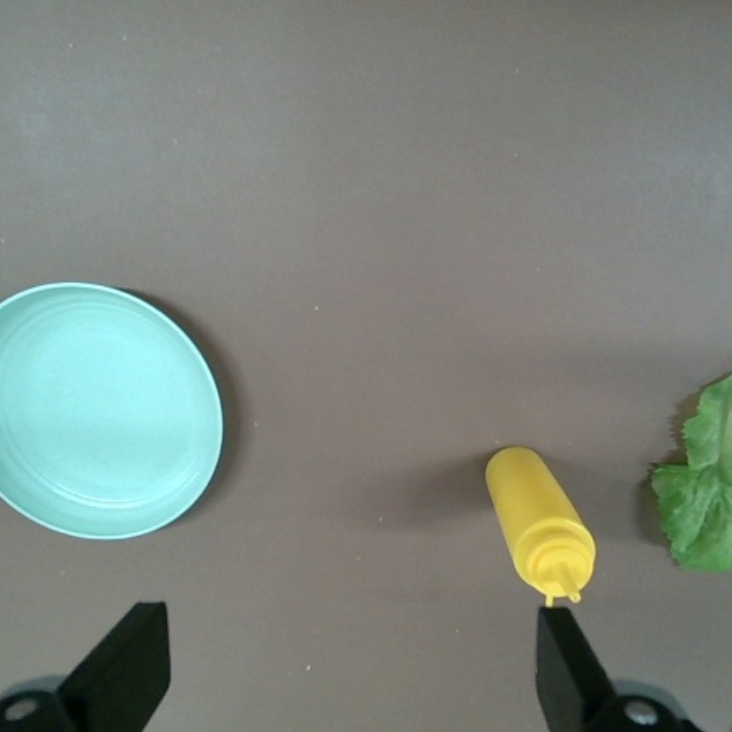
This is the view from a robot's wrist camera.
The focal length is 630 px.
If the gripper visits the green lettuce leaf and then comes home, is the outward part of the trip rightward as seen from the wrist camera?
Yes
If you subtract the horizontal image position of the yellow squeeze bottle @ (549, 539) from that of the green lettuce leaf, measured from the left edge, is the result positive?
Yes
